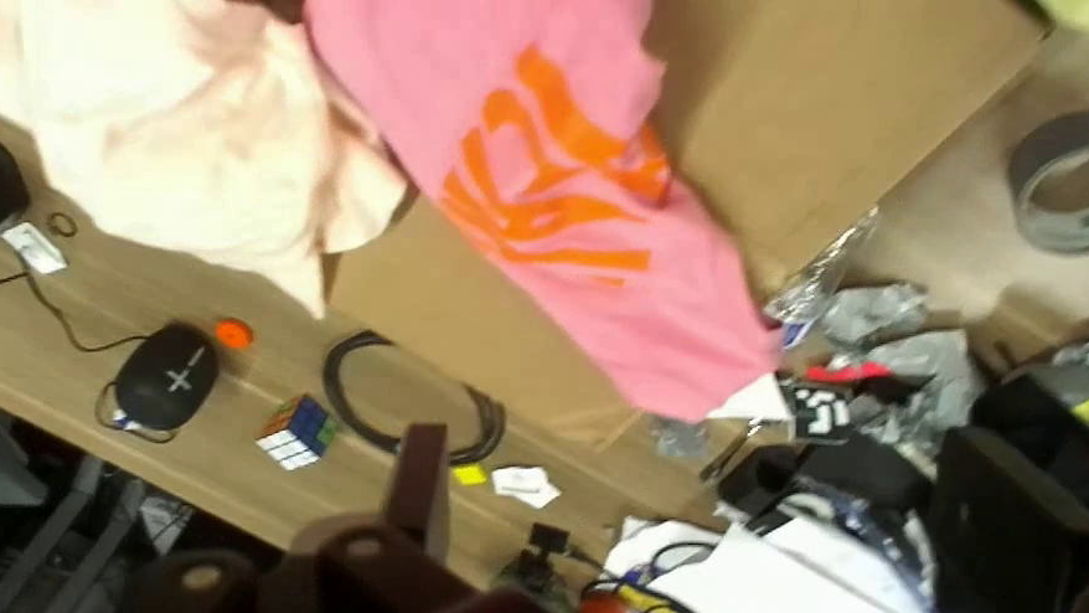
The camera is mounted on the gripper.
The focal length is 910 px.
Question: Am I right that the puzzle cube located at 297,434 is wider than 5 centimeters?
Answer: yes

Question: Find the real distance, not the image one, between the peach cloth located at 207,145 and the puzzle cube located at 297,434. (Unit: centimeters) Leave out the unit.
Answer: 67.1

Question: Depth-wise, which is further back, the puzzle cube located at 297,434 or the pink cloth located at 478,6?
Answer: puzzle cube

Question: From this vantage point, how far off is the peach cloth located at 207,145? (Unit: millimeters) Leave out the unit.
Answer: 441

